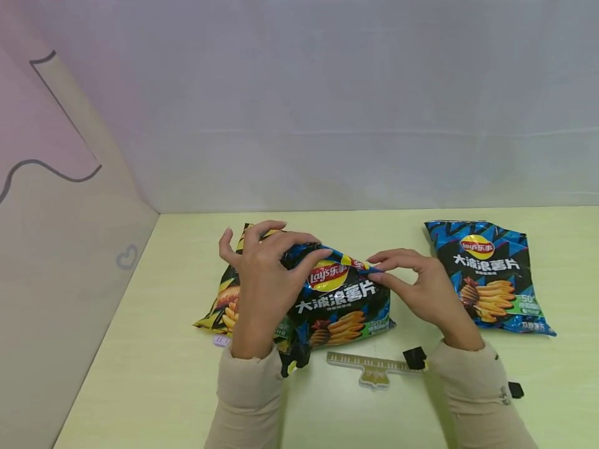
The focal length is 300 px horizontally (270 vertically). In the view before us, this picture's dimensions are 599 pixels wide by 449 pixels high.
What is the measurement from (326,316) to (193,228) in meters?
0.38

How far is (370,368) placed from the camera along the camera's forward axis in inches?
16.99

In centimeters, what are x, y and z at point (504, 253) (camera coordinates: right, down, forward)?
(35.8, 5.7, 49.5)

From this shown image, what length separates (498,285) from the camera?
0.46 meters

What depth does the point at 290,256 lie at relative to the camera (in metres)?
0.37

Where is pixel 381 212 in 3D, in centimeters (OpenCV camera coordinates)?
(17.4, -2.9, 62.2)

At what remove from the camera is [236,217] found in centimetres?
65.8

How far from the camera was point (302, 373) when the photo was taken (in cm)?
45.1

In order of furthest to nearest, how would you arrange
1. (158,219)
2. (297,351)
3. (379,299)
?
(158,219)
(379,299)
(297,351)

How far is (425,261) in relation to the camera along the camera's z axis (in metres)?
0.36

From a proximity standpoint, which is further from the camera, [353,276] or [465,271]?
[465,271]

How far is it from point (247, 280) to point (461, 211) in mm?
481

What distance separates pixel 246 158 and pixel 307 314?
358mm

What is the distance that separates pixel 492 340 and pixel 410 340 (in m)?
0.12

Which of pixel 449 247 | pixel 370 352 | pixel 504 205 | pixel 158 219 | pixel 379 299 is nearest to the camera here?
pixel 379 299

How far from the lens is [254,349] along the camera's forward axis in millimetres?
317

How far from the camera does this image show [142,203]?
0.62 meters

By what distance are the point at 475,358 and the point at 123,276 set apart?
0.58 m

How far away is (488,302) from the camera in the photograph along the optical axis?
1.423 ft

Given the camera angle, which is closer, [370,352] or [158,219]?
[370,352]

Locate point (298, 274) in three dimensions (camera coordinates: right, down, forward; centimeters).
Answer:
(-0.1, 6.3, 33.9)

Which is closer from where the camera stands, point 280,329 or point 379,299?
point 379,299

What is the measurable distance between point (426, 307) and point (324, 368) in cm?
20.0
